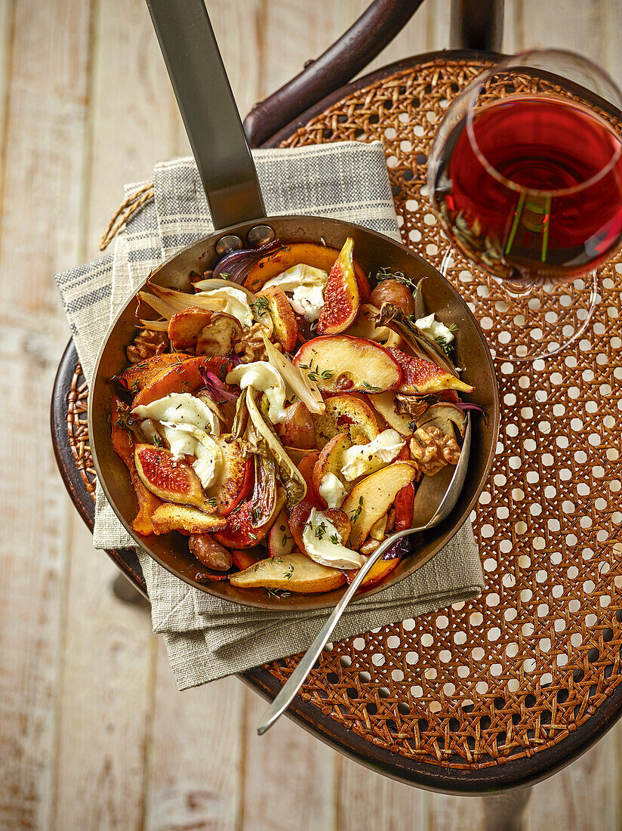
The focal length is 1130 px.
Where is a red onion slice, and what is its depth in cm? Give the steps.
Pixel: (242, 262)
Endpoints: (213, 277), (281, 242)
Apparent span = √((281 − 213)² + (277 − 242)²) = 76 px
Actual span ≈ 4.4 cm
Depth = focal length × actual span ÷ apparent span = 1130 × 4.4 ÷ 76 = 65.4 cm
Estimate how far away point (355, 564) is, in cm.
59.9
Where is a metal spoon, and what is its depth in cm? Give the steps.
Pixel: (355, 585)
Endpoints: (257, 732), (469, 415)
Apparent span = √((469 − 257)² + (732 − 415)²) = 381 px
Actual span ≈ 19.6 cm
Depth = focal length × actual span ÷ apparent span = 1130 × 19.6 ÷ 381 = 58.1 cm
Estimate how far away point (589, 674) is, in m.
0.662
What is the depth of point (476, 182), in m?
0.573
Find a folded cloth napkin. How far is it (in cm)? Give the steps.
Pixel: (90, 316)
Endpoints: (193, 162), (276, 656)
Apparent span = √((276 − 193)² + (656 − 162)²) = 501 px
Actual span ≈ 31.1 cm
Depth = focal length × actual span ÷ apparent span = 1130 × 31.1 ÷ 501 = 70.1 cm
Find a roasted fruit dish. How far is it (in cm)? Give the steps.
Pixel: (287, 415)
Endpoints: (148, 534), (412, 280)
Apparent span = √((412 − 148)² + (534 − 280)²) = 366 px
Actual span ≈ 20.1 cm
Depth = focal length × actual span ÷ apparent span = 1130 × 20.1 ÷ 366 = 62.1 cm
